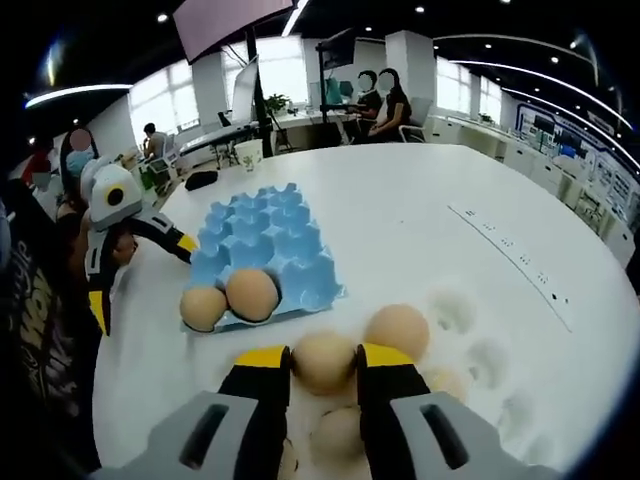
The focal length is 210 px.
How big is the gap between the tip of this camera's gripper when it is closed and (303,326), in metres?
0.049

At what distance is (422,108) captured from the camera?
1.658m

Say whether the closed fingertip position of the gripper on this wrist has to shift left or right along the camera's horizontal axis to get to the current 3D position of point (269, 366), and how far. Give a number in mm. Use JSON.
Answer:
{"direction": "left", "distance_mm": 34}

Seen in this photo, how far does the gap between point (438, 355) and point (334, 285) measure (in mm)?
108

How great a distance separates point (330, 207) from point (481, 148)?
338.8 centimetres

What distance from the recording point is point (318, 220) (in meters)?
0.302

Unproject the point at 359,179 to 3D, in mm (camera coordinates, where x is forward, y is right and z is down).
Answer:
(415, 74, -141)

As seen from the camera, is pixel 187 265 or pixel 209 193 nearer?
pixel 187 265

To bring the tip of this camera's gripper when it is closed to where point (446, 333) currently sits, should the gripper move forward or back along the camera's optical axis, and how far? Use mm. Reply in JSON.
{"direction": "forward", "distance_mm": 22}

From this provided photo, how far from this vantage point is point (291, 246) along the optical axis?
216mm

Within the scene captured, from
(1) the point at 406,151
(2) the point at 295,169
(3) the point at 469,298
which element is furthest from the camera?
(1) the point at 406,151

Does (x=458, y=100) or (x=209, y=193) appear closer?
(x=209, y=193)

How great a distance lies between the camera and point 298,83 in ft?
10.925

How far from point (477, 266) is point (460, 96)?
6370 mm

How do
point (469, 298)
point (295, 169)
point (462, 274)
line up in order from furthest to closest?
point (295, 169), point (462, 274), point (469, 298)

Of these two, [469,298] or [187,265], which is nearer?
[469,298]

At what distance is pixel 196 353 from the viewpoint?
0.150 meters

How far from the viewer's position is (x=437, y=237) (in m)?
0.253

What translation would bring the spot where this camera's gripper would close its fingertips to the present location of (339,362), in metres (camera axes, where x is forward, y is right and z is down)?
(-0.028, -0.003, 0.005)

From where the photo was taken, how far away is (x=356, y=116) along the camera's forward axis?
6.244 ft

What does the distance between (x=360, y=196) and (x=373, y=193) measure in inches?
1.07

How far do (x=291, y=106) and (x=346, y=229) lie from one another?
3.557 m

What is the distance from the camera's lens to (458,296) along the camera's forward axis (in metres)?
0.179

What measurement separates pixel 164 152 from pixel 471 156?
3913 millimetres

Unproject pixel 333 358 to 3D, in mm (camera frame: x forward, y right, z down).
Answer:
(100, 5, 58)

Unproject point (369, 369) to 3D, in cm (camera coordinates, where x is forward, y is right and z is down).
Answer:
(8.1, 2.0, 5.4)

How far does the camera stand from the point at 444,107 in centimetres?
378.0
